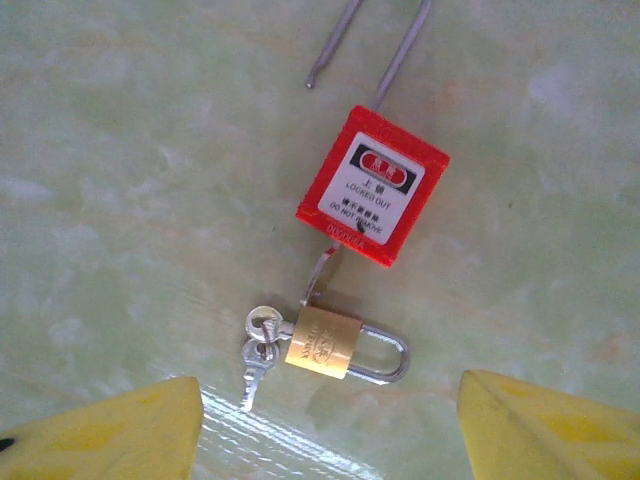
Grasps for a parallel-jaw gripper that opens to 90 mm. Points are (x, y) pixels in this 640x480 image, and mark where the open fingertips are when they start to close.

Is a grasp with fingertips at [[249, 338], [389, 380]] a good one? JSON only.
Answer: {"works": false, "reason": "off_balance"}

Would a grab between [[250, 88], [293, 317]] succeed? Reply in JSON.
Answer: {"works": false, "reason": "slips"}

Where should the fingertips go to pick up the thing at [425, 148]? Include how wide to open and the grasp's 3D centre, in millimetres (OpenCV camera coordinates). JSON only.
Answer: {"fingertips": [[282, 206], [401, 268]], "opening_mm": 52, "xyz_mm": [8, -1, 151]}

